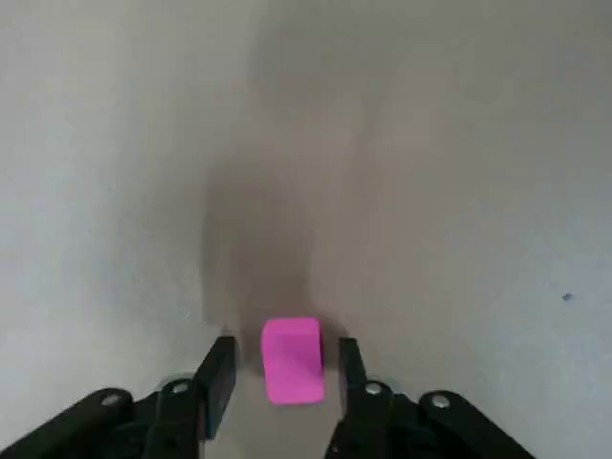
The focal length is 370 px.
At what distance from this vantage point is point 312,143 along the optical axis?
0.138 m

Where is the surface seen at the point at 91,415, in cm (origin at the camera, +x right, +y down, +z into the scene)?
(-5.6, 4.7, 9.5)

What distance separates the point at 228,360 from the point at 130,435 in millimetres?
44

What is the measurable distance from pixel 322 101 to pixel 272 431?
145mm

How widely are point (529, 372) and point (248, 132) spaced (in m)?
0.155

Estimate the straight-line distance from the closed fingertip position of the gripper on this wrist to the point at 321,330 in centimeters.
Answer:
1.8

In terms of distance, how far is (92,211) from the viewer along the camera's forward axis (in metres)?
0.145

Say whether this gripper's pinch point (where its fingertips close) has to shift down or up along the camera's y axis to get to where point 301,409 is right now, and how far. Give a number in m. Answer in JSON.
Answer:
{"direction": "down", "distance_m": 0.028}

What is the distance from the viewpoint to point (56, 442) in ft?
0.279

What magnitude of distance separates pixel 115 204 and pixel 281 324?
0.266 feet

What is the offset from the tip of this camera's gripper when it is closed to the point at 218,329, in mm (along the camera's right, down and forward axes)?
(-29, -11, 1)

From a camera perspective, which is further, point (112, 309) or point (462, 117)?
point (112, 309)

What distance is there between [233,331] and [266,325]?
0.016m

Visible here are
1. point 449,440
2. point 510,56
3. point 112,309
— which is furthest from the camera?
point 112,309

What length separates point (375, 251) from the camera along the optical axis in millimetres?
147

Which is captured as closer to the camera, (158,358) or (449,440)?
(449,440)

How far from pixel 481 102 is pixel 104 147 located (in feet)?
0.461

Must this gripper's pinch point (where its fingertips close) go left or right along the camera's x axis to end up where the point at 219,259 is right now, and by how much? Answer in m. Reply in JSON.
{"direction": "left", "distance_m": 0.027}

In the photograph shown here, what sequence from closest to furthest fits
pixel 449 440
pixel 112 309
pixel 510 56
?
pixel 449 440
pixel 510 56
pixel 112 309

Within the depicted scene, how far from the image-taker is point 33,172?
0.142 metres

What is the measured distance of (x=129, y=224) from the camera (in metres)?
0.146

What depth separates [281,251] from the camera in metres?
0.148

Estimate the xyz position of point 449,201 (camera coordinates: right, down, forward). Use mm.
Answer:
(55, -13, 142)

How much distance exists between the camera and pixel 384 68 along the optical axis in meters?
0.131

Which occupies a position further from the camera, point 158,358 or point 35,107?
point 158,358

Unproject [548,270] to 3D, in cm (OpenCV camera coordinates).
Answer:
(9.7, 1.4, 14.8)

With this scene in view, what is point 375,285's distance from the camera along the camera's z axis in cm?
15.1
